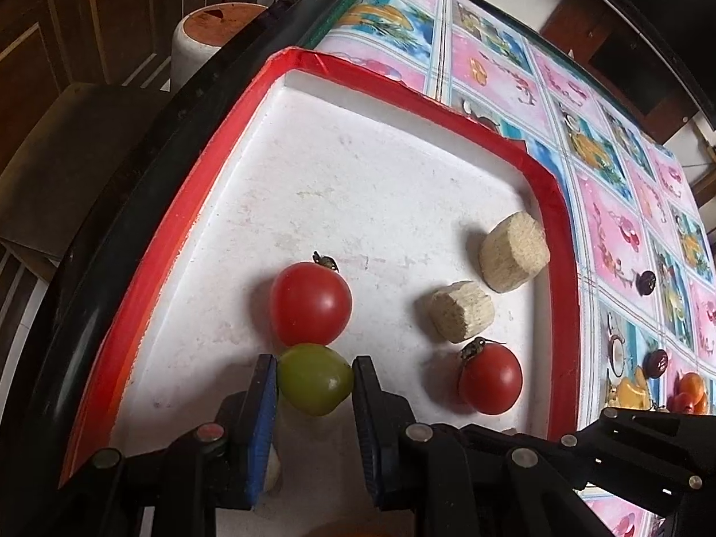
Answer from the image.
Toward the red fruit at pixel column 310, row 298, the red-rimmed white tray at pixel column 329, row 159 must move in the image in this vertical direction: down.
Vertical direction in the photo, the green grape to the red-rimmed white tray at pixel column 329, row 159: up.
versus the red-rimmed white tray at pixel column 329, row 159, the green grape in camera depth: closer
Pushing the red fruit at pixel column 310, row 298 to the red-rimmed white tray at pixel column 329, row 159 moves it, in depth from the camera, farther
